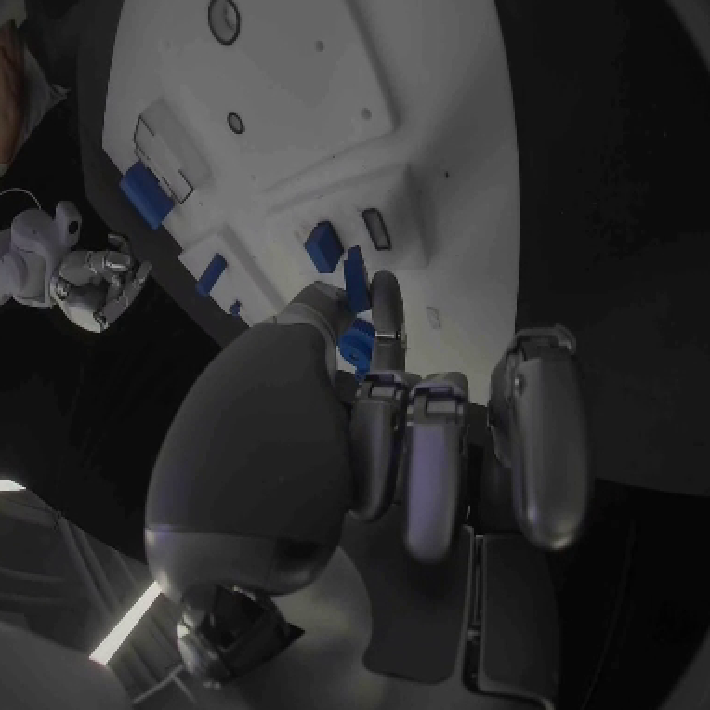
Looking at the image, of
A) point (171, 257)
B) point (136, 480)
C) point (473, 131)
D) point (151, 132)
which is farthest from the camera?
point (136, 480)

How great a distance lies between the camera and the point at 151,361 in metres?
0.940

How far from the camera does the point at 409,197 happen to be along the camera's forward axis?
0.115 m

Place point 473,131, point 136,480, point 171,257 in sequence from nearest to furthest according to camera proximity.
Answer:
point 473,131
point 171,257
point 136,480

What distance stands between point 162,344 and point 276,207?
1159 millimetres

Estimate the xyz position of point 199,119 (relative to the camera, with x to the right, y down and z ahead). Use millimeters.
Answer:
(-106, -132, 125)

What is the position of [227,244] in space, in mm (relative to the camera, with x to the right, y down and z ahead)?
(-122, -86, 216)

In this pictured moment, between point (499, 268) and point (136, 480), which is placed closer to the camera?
point (499, 268)

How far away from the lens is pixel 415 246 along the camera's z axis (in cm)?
13.5

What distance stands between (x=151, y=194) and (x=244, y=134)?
16.0 cm

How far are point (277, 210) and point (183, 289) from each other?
1.388 ft

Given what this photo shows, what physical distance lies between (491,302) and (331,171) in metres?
0.117

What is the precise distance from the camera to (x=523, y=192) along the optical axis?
0.093 m

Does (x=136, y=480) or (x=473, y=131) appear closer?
(x=473, y=131)

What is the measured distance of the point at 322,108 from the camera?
0.096 m

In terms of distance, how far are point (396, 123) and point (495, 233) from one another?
66 millimetres

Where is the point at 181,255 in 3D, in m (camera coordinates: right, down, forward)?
(-0.236, -0.109, 0.284)

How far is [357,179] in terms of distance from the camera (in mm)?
124

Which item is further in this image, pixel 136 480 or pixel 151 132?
pixel 136 480

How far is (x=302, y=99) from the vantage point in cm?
9.5

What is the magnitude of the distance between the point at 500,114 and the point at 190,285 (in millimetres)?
505

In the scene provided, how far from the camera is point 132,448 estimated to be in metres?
0.901

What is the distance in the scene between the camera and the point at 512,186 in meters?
0.093
